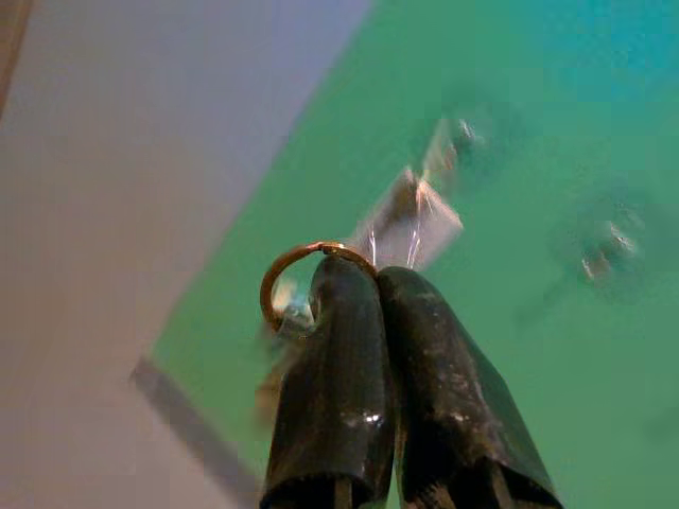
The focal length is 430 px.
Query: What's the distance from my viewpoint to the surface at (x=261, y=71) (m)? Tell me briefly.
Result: Close to 0.304 m.
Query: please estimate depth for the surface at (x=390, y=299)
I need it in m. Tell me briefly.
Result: 0.078 m, roughly.
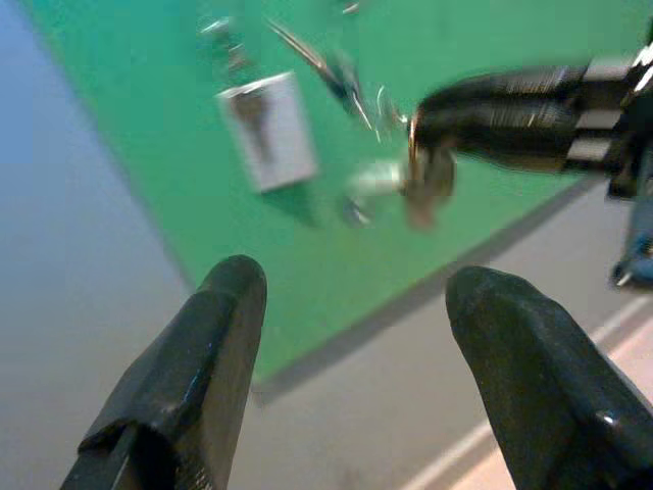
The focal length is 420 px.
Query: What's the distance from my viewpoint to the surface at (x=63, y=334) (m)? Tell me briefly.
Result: Close to 0.304 m.
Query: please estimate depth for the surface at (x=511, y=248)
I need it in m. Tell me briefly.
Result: 0.570 m, roughly.
